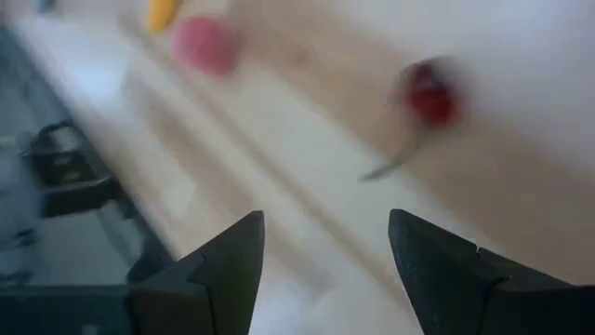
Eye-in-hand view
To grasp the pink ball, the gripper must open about 3 centimetres.
